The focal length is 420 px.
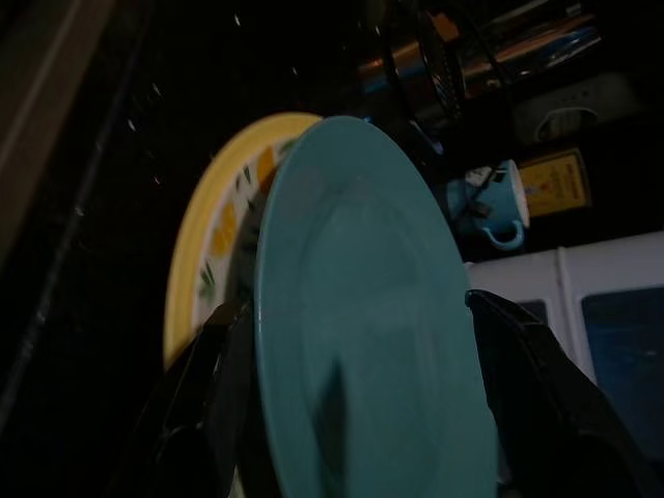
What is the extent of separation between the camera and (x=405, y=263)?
0.767 feet

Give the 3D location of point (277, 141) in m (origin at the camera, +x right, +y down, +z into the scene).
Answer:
(-0.023, -0.042, 0.175)

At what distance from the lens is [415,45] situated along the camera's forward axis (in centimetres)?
39.9

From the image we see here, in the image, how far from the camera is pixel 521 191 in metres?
0.443

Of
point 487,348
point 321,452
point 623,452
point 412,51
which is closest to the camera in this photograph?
point 623,452

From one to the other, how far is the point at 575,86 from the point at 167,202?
0.519 meters

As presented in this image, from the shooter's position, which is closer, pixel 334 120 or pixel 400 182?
pixel 334 120

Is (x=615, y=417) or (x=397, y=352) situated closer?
(x=615, y=417)

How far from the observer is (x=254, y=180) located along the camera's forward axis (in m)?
0.158

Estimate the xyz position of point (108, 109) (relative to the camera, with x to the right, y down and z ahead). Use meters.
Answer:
(-0.083, -0.049, 0.155)

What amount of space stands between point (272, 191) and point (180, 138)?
0.266 ft

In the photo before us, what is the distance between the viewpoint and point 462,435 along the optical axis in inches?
9.03

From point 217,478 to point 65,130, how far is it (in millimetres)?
132

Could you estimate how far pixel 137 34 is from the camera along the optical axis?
174 mm

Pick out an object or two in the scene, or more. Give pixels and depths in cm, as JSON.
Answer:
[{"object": "yellow patterned plate", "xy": [214, 250], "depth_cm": 13.3}, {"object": "blue plate", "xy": [363, 311], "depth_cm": 19.1}]

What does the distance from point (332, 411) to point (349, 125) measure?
0.113 metres

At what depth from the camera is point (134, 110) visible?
0.164m

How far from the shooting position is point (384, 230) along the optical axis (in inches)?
8.76
